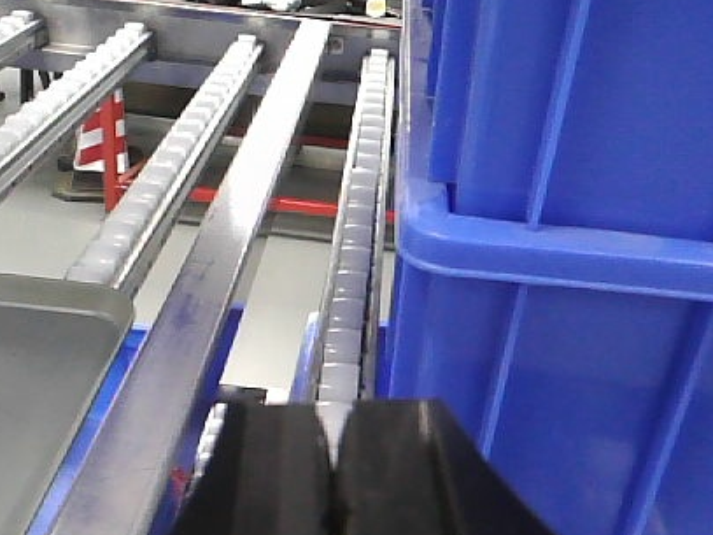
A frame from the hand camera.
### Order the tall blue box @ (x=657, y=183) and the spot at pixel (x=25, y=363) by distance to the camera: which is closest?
tall blue box @ (x=657, y=183)

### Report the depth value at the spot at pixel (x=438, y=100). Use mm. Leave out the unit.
308

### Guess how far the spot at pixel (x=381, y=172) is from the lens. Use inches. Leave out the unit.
30.2

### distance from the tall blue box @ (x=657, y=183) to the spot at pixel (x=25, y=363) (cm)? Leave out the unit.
32.0

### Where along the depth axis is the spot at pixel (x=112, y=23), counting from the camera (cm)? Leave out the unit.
125.0

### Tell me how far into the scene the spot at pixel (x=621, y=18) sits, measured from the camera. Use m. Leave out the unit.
0.255

